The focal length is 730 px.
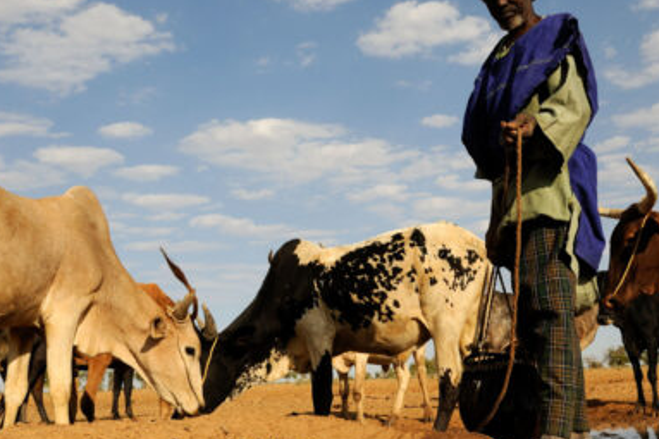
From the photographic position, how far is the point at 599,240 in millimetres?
3839

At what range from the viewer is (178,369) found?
7652 mm

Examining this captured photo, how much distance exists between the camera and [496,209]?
3.94 metres

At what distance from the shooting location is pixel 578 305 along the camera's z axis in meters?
3.91

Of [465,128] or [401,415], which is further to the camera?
[401,415]

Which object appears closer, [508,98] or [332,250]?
[508,98]

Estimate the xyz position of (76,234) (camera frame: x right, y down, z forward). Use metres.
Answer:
(-2.24, 0.14, 6.77)

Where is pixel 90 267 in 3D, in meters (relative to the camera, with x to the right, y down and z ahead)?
(-2.12, 0.43, 6.76)

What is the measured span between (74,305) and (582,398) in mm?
4533

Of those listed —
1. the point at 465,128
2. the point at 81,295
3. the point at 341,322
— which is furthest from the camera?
the point at 341,322

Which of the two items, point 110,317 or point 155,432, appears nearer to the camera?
point 155,432

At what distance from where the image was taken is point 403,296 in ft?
27.2

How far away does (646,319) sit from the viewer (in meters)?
12.2

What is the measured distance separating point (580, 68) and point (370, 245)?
4.99 metres

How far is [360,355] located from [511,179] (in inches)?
358

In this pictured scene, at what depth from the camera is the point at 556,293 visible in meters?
3.59

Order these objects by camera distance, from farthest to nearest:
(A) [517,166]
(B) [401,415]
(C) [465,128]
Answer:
(B) [401,415], (C) [465,128], (A) [517,166]

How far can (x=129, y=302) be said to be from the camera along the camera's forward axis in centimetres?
734

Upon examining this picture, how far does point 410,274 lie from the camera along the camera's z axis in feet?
27.3

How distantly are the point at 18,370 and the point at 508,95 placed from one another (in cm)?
507

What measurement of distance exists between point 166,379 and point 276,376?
1.88m

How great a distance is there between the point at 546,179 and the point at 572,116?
35 centimetres

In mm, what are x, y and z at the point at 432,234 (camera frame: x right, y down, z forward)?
(1210, 181, 8481)
